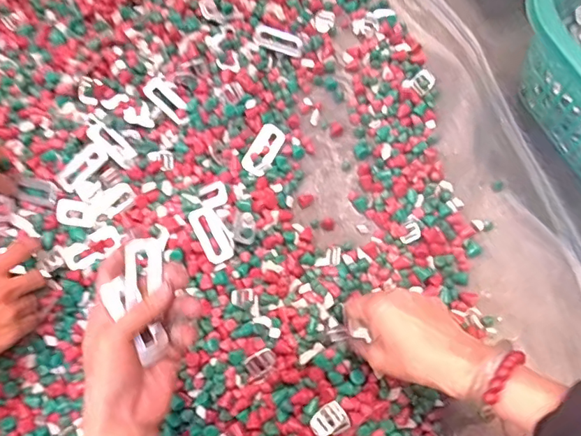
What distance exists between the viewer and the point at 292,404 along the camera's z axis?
481 millimetres

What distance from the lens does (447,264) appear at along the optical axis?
535 millimetres

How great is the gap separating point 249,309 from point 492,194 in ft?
0.955

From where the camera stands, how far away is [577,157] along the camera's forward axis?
0.556m

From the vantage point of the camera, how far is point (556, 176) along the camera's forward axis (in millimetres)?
577

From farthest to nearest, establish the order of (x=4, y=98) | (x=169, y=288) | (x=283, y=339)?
(x=4, y=98), (x=283, y=339), (x=169, y=288)

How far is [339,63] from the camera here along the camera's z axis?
1.966 feet

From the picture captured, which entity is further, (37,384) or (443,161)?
(443,161)

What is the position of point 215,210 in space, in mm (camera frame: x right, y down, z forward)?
(-79, -8, 524)

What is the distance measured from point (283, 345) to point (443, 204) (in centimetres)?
22.9

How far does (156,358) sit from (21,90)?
1.213 feet

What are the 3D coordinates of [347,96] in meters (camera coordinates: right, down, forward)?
(0.065, -0.141, 0.588)

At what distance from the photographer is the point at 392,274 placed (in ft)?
1.737

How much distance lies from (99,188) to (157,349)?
0.785 ft

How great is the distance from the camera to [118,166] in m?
0.543

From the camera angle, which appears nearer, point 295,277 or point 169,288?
point 169,288

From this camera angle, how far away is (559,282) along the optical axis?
515 millimetres

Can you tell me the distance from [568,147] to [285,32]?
1.099ft

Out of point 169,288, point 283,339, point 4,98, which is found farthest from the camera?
point 4,98

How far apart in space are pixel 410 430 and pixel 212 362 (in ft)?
0.660

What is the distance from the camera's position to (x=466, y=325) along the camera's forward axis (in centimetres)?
52.3

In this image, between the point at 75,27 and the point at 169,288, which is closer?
the point at 169,288

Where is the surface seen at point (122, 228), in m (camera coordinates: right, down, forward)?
(-0.180, 0.012, 0.526)
